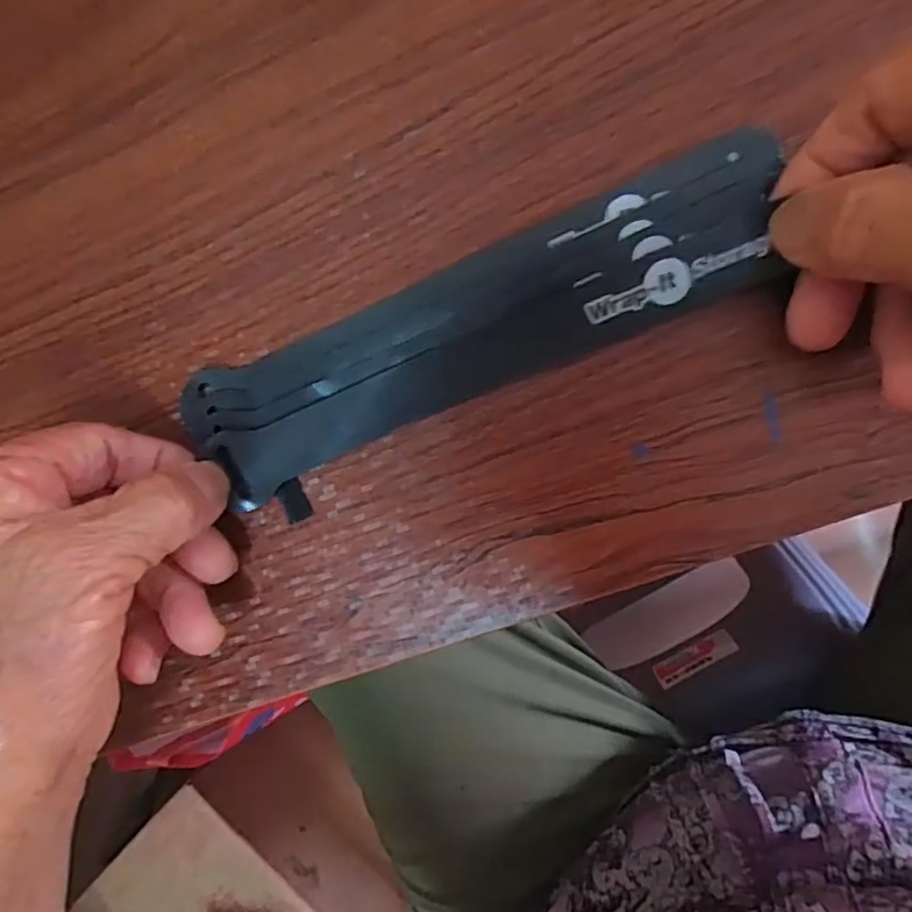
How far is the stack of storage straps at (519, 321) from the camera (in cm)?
20.2
